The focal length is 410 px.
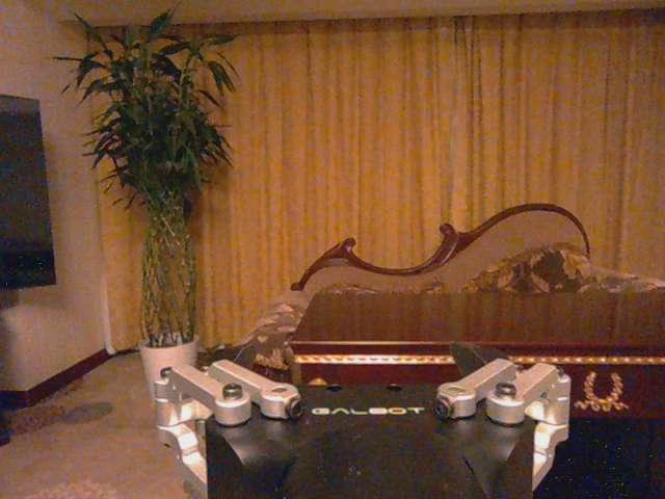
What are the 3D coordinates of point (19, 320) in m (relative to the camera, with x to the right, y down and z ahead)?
(-1.736, 0.361, 2.241)

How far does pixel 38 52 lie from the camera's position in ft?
7.747

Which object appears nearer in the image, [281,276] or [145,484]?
[145,484]

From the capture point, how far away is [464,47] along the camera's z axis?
2731mm

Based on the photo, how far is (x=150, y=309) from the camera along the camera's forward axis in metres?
2.299

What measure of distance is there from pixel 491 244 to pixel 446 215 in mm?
599

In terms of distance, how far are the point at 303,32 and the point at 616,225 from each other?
8.279 feet

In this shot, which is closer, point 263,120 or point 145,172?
point 145,172

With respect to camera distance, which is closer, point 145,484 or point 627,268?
point 145,484

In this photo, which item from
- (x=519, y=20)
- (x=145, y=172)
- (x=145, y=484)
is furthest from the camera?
(x=519, y=20)

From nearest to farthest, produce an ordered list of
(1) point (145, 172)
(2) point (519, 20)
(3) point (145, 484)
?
1. (3) point (145, 484)
2. (1) point (145, 172)
3. (2) point (519, 20)

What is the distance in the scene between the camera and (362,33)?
274.2 centimetres

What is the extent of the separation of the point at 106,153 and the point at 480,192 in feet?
7.535

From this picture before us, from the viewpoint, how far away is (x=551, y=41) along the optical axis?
2717mm

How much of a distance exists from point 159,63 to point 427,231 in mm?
1933

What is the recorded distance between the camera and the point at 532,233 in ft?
7.379

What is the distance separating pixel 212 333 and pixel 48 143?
62.29 inches

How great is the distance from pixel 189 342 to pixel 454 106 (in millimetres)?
2272

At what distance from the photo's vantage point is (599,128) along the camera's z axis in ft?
9.034

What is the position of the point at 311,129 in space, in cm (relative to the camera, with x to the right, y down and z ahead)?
(-15.5, -86.4, 280.8)

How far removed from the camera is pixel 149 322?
225.3cm

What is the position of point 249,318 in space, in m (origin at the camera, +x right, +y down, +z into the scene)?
(-0.604, 0.456, 2.950)

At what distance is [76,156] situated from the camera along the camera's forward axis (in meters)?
2.671
